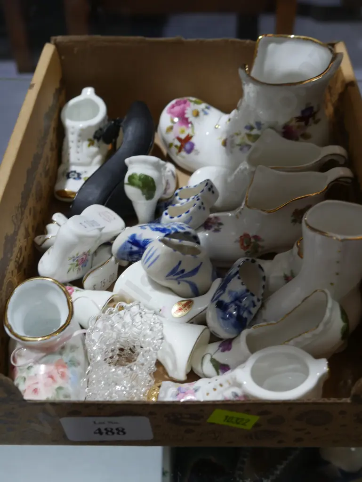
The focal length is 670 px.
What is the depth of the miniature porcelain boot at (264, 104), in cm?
60.4
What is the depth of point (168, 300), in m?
0.53
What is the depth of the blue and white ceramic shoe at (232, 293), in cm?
46.9
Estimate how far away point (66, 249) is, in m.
0.56
